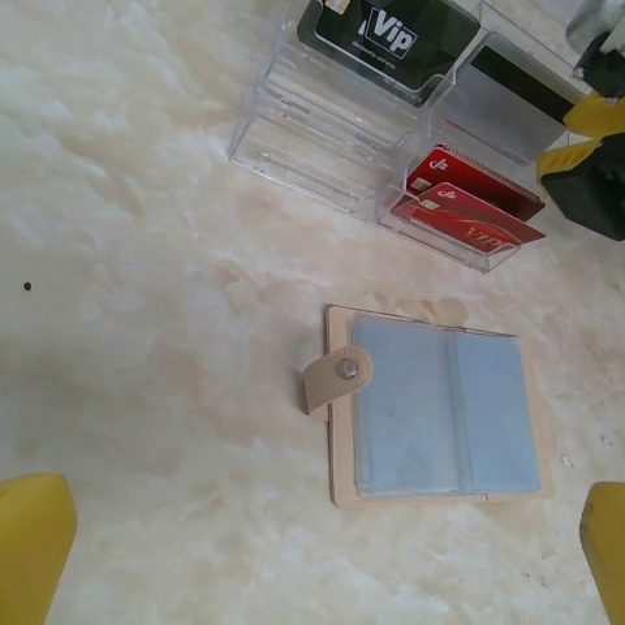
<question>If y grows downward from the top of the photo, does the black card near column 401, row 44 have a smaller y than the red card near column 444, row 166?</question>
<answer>Yes</answer>
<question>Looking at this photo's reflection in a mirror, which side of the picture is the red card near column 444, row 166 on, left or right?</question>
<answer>Left</answer>
